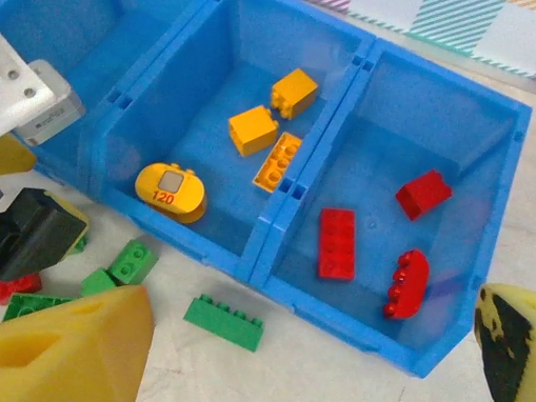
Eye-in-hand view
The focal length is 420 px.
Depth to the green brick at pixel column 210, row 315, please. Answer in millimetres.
334

